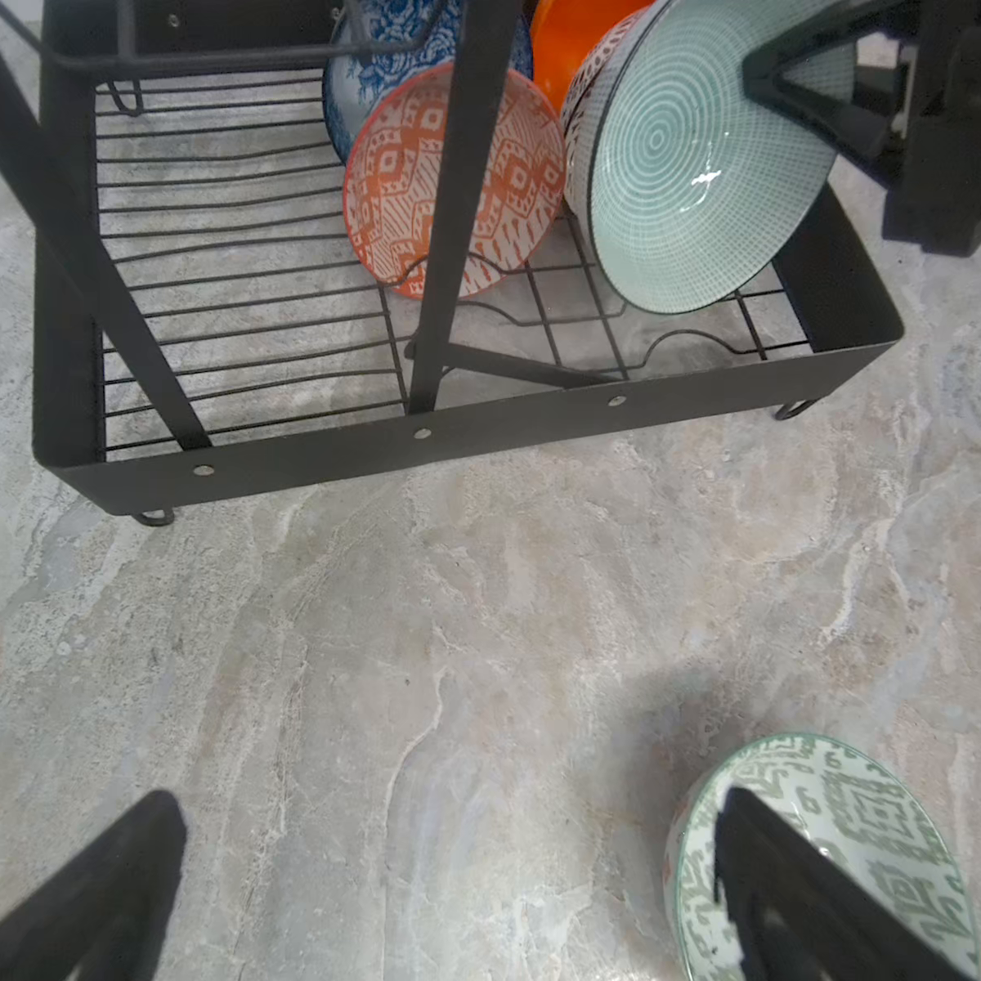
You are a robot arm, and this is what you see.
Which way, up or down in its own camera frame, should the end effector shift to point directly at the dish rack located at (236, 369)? Up
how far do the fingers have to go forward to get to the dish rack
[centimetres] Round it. 25 cm
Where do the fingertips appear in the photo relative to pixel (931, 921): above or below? Above
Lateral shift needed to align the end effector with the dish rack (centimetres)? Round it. Left 12 cm
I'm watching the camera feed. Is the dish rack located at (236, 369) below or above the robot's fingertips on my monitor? Above
